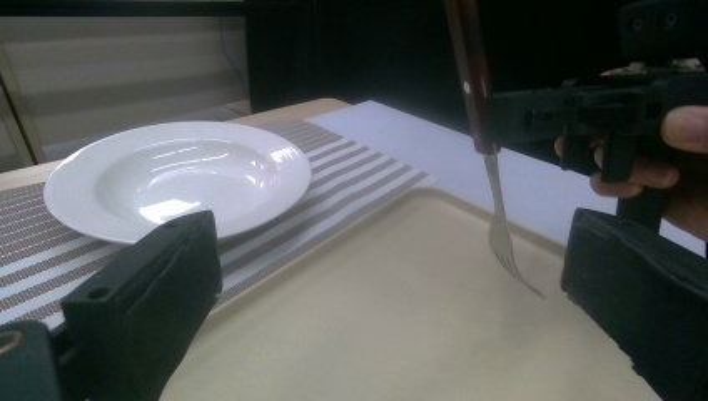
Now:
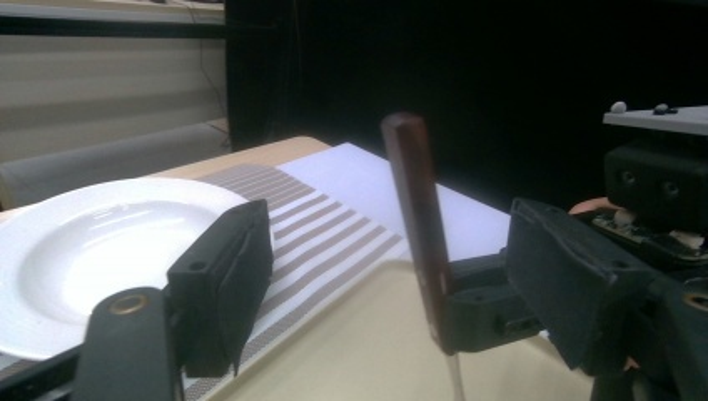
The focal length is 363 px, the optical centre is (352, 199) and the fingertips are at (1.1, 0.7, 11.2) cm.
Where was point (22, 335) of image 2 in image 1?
[105, 228]
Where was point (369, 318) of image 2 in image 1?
[402, 233]
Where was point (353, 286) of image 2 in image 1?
[385, 207]
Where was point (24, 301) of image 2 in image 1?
[102, 206]
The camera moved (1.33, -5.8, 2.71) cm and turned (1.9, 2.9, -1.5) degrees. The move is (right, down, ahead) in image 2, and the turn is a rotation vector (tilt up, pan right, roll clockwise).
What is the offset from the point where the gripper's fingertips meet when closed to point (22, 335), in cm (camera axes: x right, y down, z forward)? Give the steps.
Same point in image 1: (105, 228)
Lens distortion: small
Corrected for the turn = (105, 228) rotated by (-1.9, -2.9, 1.5) degrees = (75, 234)
Shift in y = 234 - 335 = -101 px
Pixels from centre = 234 - 199 = 35 px
Depth = (focal length * move down - pixels from centre * move ahead) / shift = (363 * (-5.8) - 35 * 2.71) / (-101) = (-2105.4 - 94.85) / (-101) = -2200.25 / (-101) = 21.8 cm
Right of the camera: about -20.0 cm
Down from the camera: about 8.2 cm
Offset = (right, down, depth) - fingertips = (-20.0, 8.2, 21.8) - (1.1, 0.7, 11.2) = (-21.1, 7.5, 10.6) cm
Between the fingers? no
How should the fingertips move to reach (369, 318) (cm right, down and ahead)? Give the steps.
Same point in image 1: (402, 233)
Lens distortion: small
Corrected for the turn = (402, 233) rotated by (-1.9, -2.9, 1.5) degrees = (382, 246)
Shift in y = 246 - 318 = -72 px
Pixels from centre = 246 - 199 = 47 px
Depth = (focal length * move down - pixels from centre * move ahead) / shift = (363 * (-5.8) - 47 * 2.71) / (-72) = (-2105.4 - 127.37) / (-72) = -2232.77 / (-72) = 31.0 cm
Right of the camera = (x - centre x) * depth / focal length = (369 - 352) * 31.0 / 363 = 1.5 cm
Down from the camera = (y - centre y) * depth / focal length = (318 - 199) * 31.0 / 363 = 10.2 cm
Offset = (right, down, depth) - fingertips = (1.5, 10.2, 31.0) - (1.1, 0.7, 11.2) = (0.4, 9.5, 19.8) cm
Between the fingers? no
